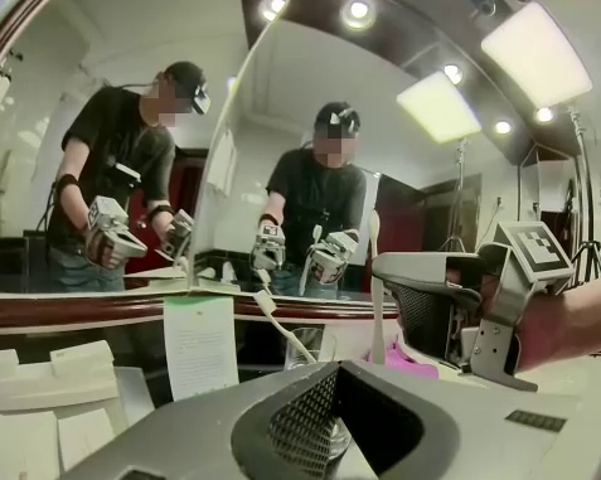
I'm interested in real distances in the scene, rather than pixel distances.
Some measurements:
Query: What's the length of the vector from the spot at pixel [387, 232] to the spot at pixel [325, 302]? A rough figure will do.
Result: 68 inches
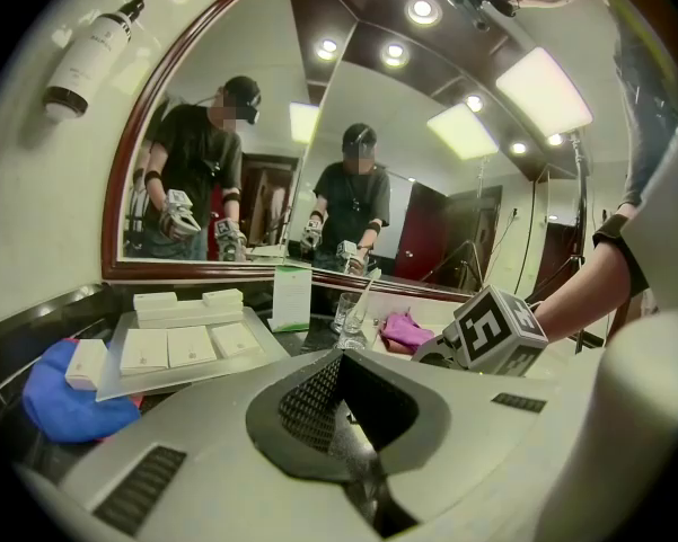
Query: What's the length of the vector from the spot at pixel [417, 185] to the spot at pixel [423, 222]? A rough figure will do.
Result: 18 inches
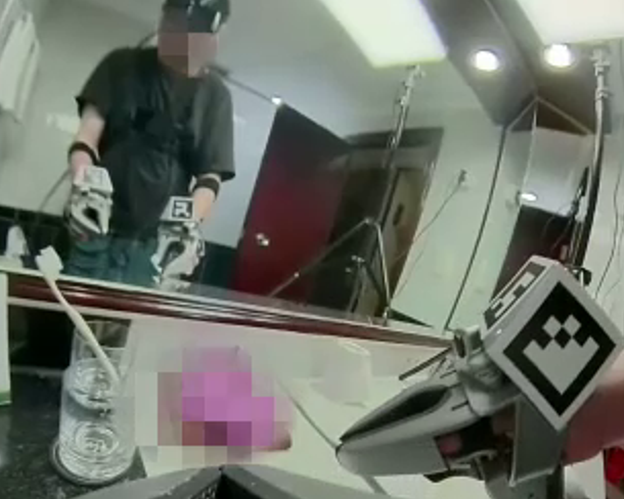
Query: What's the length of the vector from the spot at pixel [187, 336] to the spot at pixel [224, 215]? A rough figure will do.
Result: 60 inches
